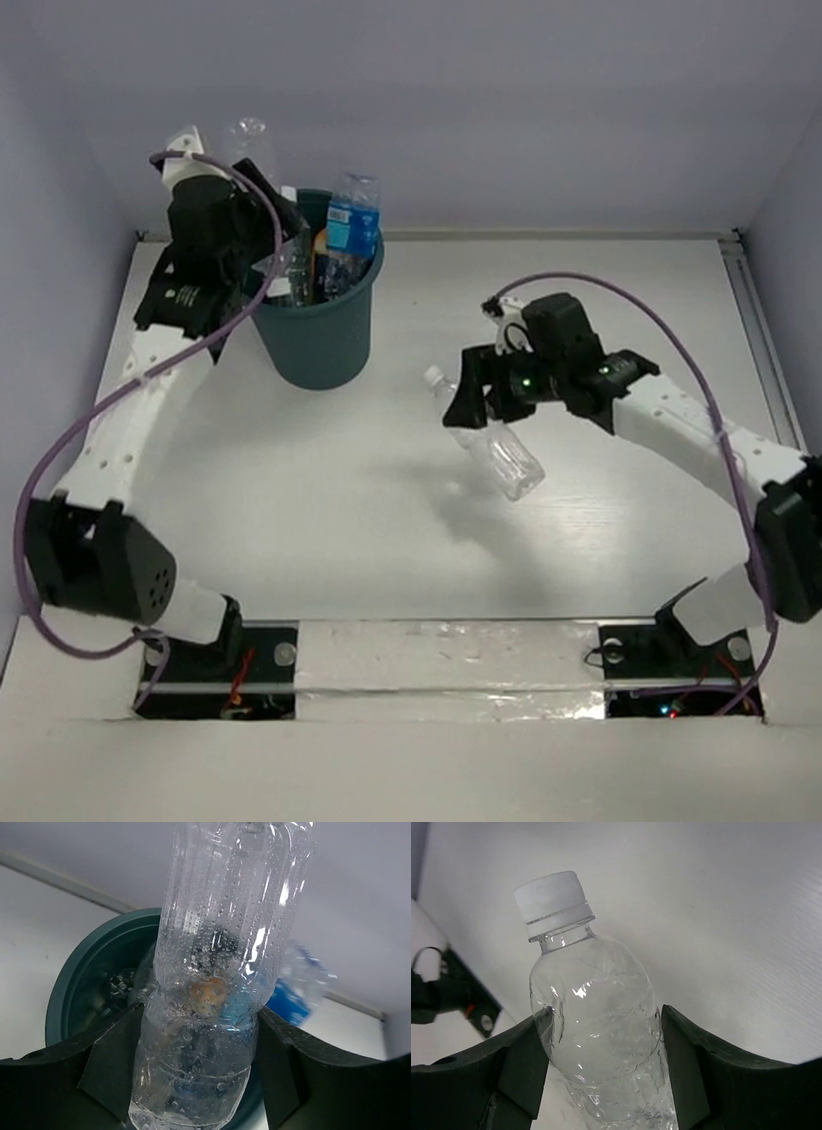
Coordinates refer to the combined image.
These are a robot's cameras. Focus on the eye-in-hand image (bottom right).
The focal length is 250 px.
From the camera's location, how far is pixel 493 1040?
0.317 feet

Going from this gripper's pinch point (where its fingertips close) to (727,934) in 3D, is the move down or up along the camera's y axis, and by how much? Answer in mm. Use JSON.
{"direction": "up", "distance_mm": 59}

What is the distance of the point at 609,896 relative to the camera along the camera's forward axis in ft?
0.975

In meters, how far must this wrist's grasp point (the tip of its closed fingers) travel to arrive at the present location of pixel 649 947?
0.146

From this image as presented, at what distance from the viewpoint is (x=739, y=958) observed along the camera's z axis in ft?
0.769

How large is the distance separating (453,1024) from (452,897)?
26.6cm

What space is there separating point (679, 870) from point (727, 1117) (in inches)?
9.34

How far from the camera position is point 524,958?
393 mm

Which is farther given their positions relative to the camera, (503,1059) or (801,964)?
(801,964)

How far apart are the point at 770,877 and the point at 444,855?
1.797ft

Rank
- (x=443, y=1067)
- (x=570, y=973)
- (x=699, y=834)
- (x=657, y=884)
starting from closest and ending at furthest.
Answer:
(x=443, y=1067)
(x=570, y=973)
(x=699, y=834)
(x=657, y=884)

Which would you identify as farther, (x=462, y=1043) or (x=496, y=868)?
(x=462, y=1043)

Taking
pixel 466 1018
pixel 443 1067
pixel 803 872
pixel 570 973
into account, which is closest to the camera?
pixel 443 1067

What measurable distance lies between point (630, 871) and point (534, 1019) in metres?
0.216

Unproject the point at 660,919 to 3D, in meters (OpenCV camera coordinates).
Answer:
(0.045, -0.061, 0.268)

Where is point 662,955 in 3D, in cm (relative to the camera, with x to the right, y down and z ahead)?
(4.9, -2.4, 27.3)

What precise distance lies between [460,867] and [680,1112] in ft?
1.731

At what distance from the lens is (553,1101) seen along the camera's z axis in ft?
1.318

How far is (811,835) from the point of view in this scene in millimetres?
196

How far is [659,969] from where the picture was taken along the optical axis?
277 millimetres

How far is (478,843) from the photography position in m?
0.415

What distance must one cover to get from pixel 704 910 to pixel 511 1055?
218 mm

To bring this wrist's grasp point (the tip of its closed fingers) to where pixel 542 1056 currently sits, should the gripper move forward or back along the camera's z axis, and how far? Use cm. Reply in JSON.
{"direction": "back", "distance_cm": 2.5}

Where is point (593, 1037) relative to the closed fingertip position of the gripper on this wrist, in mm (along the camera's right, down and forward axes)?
(-7, 10, -26)

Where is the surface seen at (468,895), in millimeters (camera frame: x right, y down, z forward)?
(-268, -148, 451)

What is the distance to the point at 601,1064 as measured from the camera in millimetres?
127

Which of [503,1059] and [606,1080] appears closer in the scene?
[503,1059]
